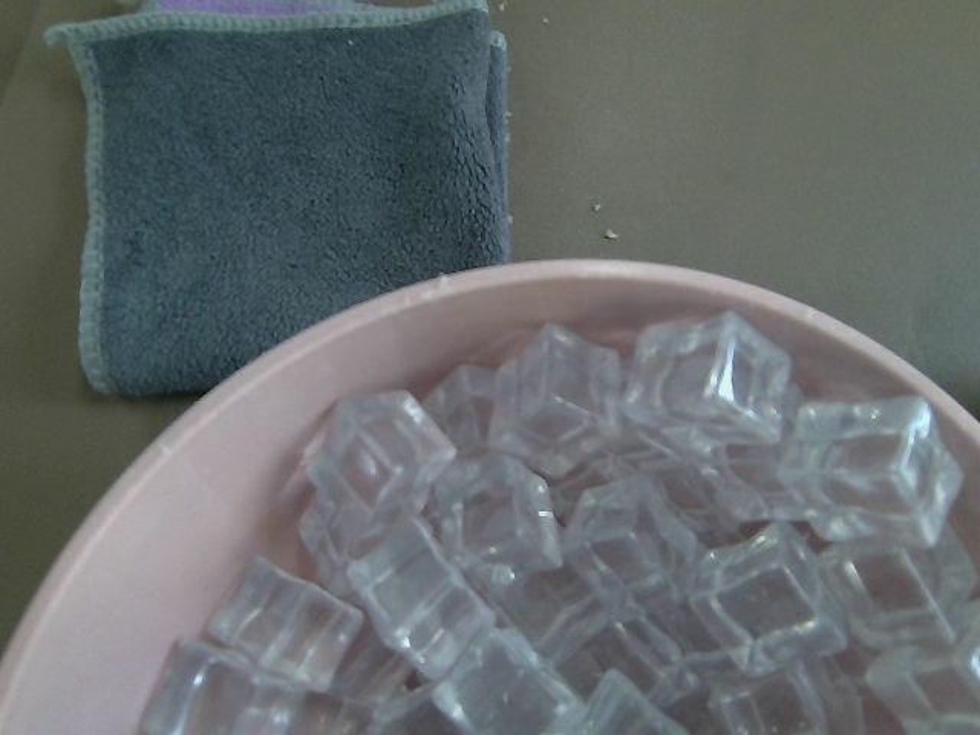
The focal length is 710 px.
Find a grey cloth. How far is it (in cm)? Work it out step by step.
Pixel: (290, 186)
Endpoints: (87, 205), (506, 160)
Size in the image = √((506 − 87)² + (205 − 160)²) = 421 px
Real size ≈ 12.8 cm
Distance from the camera = focal length × real size ÷ size in the image = 710 × 12.8 ÷ 421 = 21.6 cm
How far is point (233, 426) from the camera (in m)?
0.135
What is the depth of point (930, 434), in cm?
13.6
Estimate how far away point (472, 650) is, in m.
0.156
